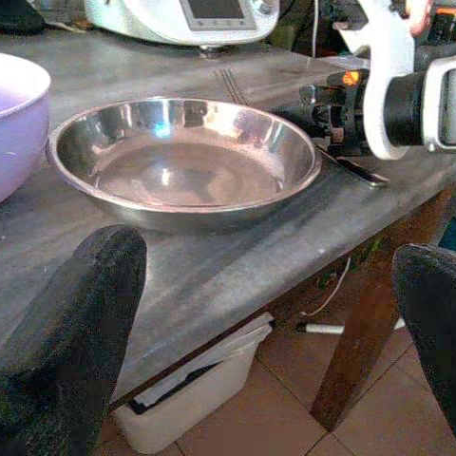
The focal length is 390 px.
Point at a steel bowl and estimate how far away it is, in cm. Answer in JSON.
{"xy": [172, 165], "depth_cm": 26.0}
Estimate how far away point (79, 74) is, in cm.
42.8
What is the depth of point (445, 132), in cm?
22.9
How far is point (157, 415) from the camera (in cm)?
70.4
